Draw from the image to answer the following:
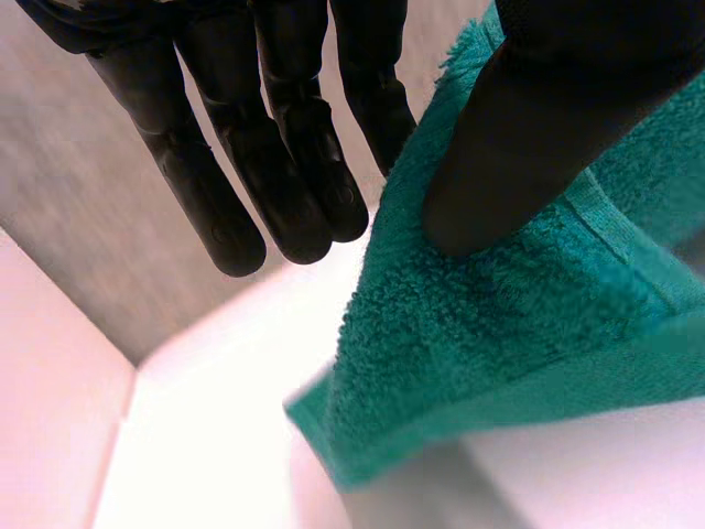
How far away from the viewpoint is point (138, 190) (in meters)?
0.630

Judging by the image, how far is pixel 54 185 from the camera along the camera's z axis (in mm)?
589

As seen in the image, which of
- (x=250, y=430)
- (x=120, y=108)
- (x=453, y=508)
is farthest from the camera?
(x=120, y=108)

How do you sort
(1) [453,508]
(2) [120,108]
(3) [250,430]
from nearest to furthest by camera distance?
(1) [453,508] < (3) [250,430] < (2) [120,108]

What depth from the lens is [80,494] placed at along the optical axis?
0.427 meters

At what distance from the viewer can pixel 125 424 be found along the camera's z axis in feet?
1.771

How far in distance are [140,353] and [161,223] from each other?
221mm

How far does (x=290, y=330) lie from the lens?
0.551m

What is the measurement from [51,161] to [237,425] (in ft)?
1.462

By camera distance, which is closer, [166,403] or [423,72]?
[166,403]

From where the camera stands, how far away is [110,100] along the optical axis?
1.897 ft

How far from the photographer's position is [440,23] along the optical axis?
2.348 feet

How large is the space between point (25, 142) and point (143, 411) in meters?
0.386

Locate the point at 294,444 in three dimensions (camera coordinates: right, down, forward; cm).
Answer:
(-5.2, 15.5, 37.8)

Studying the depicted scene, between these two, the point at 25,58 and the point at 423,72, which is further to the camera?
the point at 423,72

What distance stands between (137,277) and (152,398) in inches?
8.02

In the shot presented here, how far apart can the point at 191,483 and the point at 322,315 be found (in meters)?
0.230

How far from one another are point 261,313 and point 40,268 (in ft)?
1.050

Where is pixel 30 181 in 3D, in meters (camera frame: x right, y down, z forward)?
(-0.437, -0.117, 0.579)

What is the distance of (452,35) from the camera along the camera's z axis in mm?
732

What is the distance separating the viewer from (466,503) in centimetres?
26.4

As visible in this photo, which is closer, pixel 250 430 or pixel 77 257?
pixel 250 430

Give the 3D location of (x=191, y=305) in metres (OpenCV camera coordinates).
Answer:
(-0.271, 0.063, 0.720)
